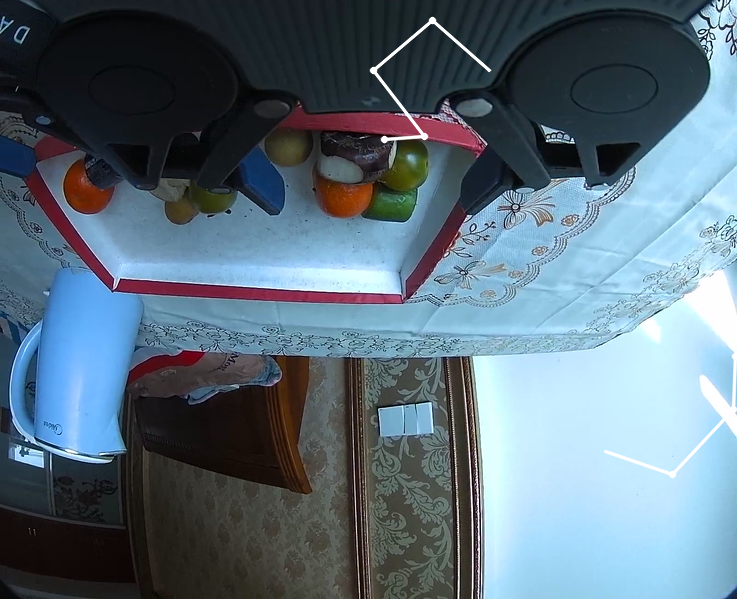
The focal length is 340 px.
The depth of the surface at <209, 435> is 1408 mm.
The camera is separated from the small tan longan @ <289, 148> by 175 mm.
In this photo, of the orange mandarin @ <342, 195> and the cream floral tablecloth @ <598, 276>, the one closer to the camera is the orange mandarin.
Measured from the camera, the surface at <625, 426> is 659 mm away.
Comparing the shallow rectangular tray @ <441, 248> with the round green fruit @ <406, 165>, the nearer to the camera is the round green fruit.
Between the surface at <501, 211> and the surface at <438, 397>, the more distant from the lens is the surface at <438, 397>.
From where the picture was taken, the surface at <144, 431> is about 1979 mm away.
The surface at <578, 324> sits 527 mm from the camera.
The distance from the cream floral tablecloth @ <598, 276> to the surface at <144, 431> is 2737 mm.
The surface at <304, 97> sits 56 mm from the camera.
